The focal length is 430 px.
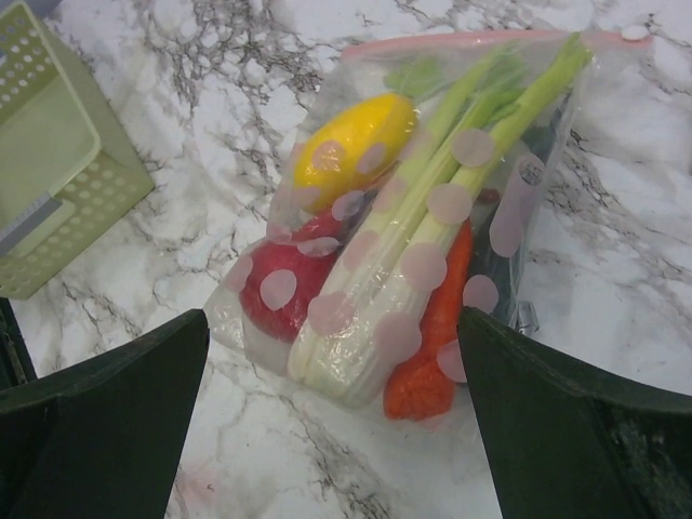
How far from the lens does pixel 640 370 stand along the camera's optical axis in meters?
0.270

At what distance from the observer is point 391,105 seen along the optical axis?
32.9cm

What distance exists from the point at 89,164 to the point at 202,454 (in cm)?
26.6

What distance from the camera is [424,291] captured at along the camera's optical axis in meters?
0.227

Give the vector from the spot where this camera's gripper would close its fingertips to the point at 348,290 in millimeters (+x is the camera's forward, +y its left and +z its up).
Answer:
(84, -6, 4)

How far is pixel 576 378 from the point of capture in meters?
0.084

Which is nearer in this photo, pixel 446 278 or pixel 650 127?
pixel 446 278

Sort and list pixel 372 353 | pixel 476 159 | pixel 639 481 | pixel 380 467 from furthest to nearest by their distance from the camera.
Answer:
pixel 380 467 → pixel 476 159 → pixel 372 353 → pixel 639 481

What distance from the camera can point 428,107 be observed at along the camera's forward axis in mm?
328

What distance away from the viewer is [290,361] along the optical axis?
0.232 meters

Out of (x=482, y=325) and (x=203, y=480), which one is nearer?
(x=482, y=325)

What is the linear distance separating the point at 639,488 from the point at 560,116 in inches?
10.74

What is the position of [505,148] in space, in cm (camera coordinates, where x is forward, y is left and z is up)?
(25.5, -9.5, 6.8)

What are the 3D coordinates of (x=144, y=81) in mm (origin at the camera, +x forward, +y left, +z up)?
(505, 246, 216)

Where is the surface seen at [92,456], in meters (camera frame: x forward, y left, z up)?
(0.082, 0.050, -0.038)

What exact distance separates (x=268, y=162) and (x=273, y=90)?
3.40 inches

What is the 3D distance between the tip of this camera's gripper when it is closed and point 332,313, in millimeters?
79

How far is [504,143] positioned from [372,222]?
3.69 inches

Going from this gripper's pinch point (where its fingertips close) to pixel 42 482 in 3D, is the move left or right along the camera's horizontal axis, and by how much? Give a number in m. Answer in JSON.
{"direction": "left", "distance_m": 0.044}

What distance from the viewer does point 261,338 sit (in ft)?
0.812

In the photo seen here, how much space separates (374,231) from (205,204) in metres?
0.236

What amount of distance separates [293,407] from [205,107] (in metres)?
0.330

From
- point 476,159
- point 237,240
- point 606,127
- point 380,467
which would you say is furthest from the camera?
point 237,240

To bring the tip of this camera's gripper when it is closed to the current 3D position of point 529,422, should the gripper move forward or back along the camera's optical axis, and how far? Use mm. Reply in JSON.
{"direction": "back", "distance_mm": 58}

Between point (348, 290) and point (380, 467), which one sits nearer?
point (348, 290)

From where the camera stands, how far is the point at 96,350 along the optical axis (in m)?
0.404

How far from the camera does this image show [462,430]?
0.291m
